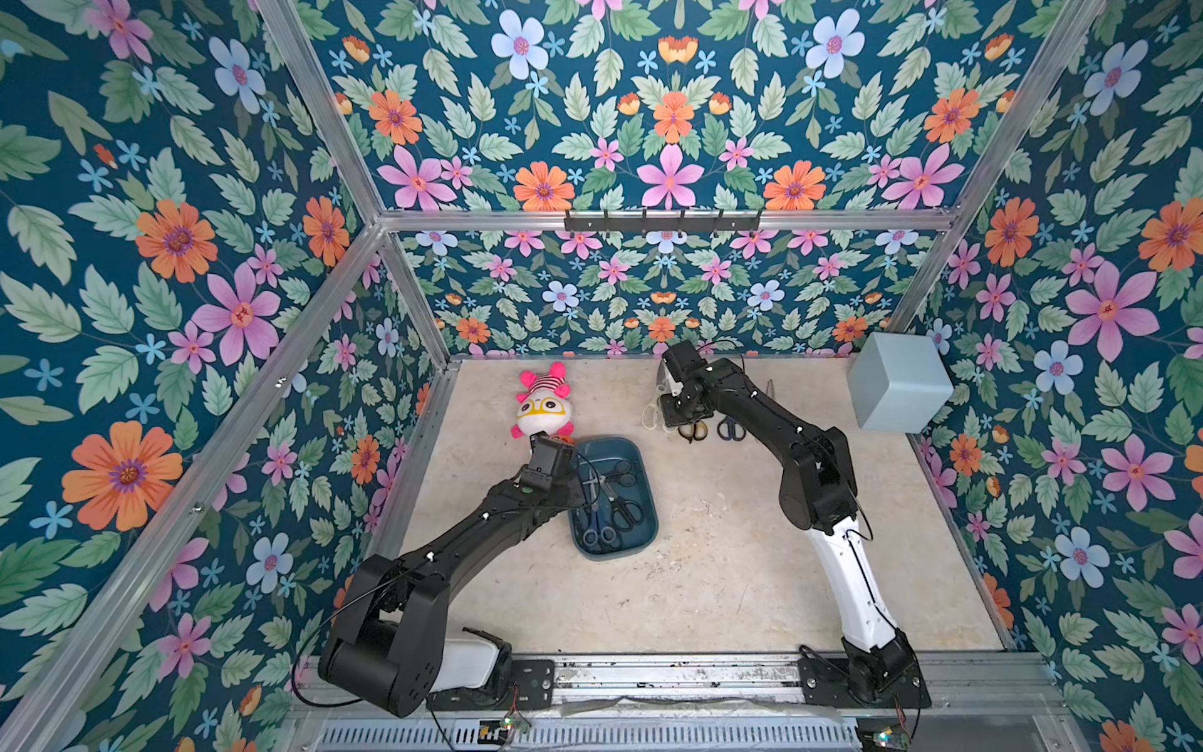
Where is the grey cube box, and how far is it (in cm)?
(898, 382), 96.7 cm
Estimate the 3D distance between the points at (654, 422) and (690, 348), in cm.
22.7
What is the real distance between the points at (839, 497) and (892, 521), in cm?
40.5
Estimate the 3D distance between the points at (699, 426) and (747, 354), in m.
0.306
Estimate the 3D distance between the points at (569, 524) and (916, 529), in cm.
69.3
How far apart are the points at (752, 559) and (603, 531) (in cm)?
29.6
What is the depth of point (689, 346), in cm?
84.0
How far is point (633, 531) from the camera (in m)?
0.913
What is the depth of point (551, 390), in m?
1.085
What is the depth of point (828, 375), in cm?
120.0
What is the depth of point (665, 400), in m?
0.931
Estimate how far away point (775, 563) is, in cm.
88.5
